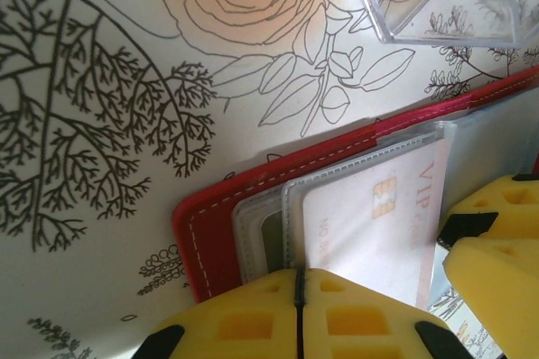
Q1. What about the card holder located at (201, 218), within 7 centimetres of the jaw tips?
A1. Yes

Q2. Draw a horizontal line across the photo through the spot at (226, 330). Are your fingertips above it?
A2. Yes

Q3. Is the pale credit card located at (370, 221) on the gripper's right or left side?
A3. right

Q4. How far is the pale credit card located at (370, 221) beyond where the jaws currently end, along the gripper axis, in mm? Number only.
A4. 13

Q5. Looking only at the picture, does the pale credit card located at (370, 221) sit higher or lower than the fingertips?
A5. Higher

